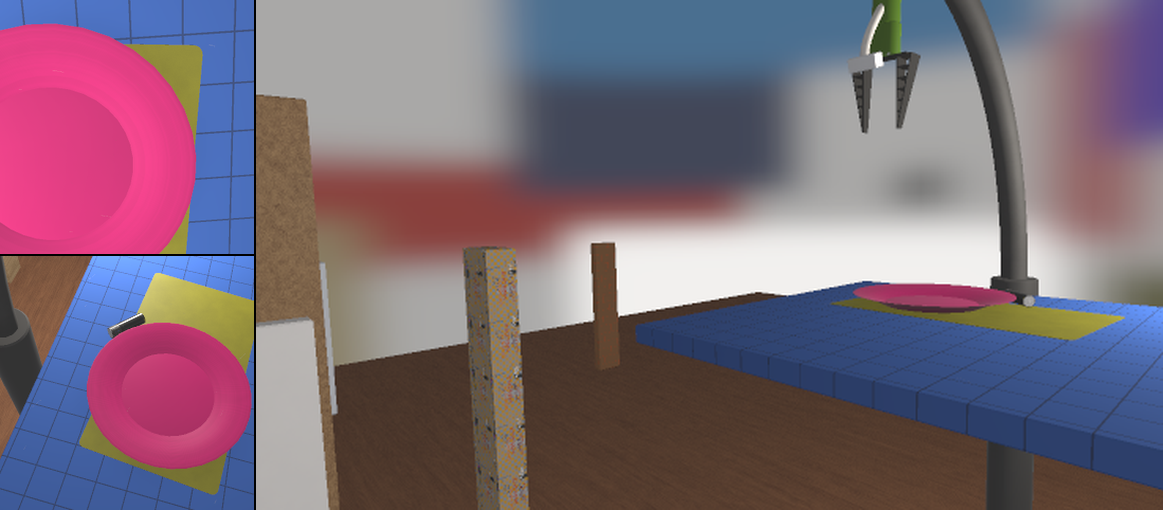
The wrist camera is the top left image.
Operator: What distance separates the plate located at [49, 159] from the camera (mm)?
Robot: Roughly 407 mm
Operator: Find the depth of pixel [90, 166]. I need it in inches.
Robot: Roughly 16 in
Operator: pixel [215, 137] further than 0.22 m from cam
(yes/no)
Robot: Yes
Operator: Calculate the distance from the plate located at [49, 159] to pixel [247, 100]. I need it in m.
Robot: Roughly 0.19 m
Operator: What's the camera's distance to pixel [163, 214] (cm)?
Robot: Roughly 42 cm
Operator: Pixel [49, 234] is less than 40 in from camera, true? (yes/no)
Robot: Yes
